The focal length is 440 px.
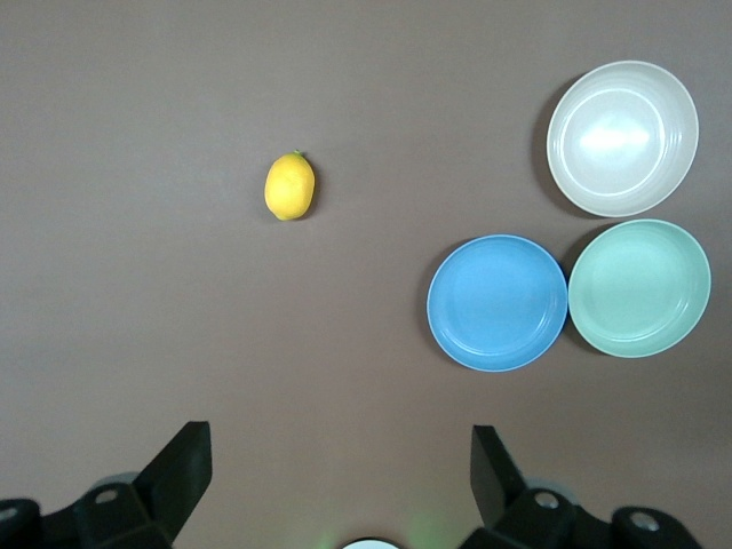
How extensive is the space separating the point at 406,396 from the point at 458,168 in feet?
1.12

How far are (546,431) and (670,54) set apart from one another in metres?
0.56

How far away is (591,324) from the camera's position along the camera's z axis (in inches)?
25.09

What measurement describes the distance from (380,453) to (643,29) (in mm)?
701

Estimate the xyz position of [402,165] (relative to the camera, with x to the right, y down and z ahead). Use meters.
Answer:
(0.045, -0.158, 0.613)

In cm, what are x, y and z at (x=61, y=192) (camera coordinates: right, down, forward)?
(-44.0, -12.4, 62.7)

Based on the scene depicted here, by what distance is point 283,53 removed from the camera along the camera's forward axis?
589 mm

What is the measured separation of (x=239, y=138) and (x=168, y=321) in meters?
0.29

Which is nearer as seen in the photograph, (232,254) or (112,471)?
(232,254)

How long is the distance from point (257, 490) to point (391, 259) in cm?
42.9

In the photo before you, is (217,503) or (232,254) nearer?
(232,254)

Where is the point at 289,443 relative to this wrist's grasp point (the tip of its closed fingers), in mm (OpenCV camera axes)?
(-114, 194, 527)

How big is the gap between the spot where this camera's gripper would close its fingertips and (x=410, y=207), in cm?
49.2

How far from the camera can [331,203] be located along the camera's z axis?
624mm

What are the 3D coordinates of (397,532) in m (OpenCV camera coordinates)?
(0.045, 0.411, 0.716)

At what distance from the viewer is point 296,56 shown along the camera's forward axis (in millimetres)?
590

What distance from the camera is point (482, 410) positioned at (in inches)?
26.59

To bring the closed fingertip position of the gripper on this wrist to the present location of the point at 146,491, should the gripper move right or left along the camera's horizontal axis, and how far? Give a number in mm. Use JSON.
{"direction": "left", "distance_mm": 48}

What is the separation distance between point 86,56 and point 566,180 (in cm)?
67.1

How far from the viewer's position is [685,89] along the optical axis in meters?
0.56

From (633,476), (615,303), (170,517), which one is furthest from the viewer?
(633,476)

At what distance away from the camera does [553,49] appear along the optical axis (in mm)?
582

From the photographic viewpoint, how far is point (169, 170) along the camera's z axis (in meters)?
0.62

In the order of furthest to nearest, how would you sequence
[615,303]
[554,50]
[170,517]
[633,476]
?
[633,476] > [615,303] > [554,50] > [170,517]

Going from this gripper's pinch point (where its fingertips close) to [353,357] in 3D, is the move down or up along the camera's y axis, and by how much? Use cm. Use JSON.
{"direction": "down", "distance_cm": 5.4}

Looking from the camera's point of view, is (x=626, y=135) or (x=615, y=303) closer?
(x=626, y=135)

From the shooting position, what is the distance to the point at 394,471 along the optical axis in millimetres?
697
